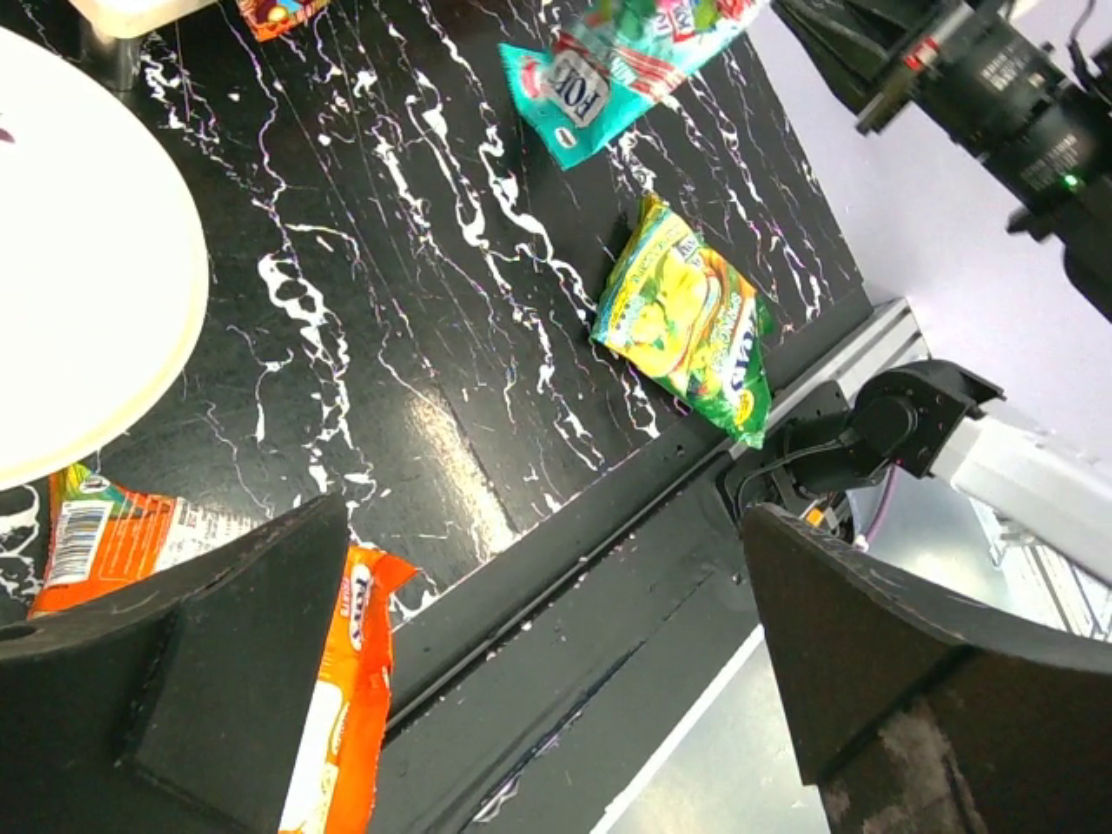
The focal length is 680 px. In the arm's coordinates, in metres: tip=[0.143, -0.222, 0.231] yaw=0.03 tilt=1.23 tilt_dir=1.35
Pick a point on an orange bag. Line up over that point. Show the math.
Orange bag: at (117, 537)
Where the gripper would land: (285, 568)
Gap right in the picture ≈ -0.072 m
Gap up in the picture ≈ 0.005 m
Picture right, in the arm's axes = (cos(yaw), sin(yaw)) = (cos(0.03), sin(0.03)) = (1.000, 0.030)
Picture up, in the arm's axes = (-sin(yaw), cos(yaw)) = (-0.030, 1.000)
Move = gap right · picture right + gap up · picture up = -0.072 · (1.000, 0.030) + 0.005 · (-0.030, 1.000) = (-0.072, 0.003) m
Target = tip + move = (0.143, -0.222) + (-0.072, 0.003) = (0.071, -0.219) m
Distance to move = √((-0.072)² + 0.003²) = 0.072 m
Already lined up (within 0.02 m)? 0.072 ≥ 0.02, so no
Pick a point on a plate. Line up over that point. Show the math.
Plate: at (101, 242)
Where the gripper would land: (285, 568)
Gap right in the picture ≈ -0.099 m
Gap up in the picture ≈ 0.137 m
Picture right, in the arm's axes = (cos(yaw), sin(yaw)) = (cos(0.03), sin(0.03)) = (1.000, 0.030)
Picture up, in the arm's axes = (-sin(yaw), cos(yaw)) = (-0.030, 1.000)
Move = gap right · picture right + gap up · picture up = -0.099 · (1.000, 0.030) + 0.137 · (-0.030, 1.000) = (-0.103, 0.134) m
Target = tip + move = (0.143, -0.222) + (-0.103, 0.134) = (0.040, -0.088) m
Distance to move = √((-0.103)² + 0.134²) = 0.169 m
Already lined up (within 0.02 m)? 0.169 ≥ 0.02, so no
